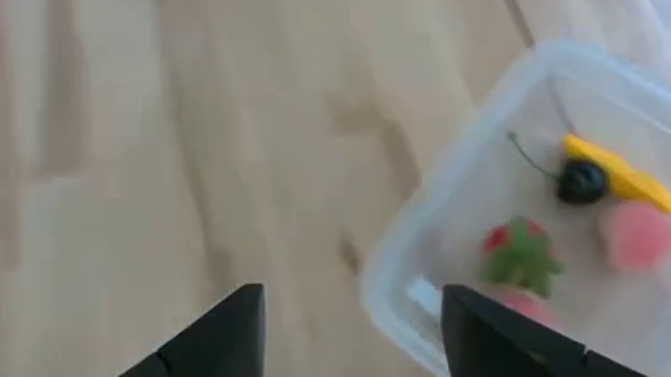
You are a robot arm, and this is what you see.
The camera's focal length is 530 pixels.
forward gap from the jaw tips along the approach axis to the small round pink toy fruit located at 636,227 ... 0.132 meters
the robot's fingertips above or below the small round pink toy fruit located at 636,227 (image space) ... below
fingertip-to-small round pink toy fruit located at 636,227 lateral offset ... right 0.140 meters
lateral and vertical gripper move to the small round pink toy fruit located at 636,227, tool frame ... right 0.140 meters / down 0.036 meters
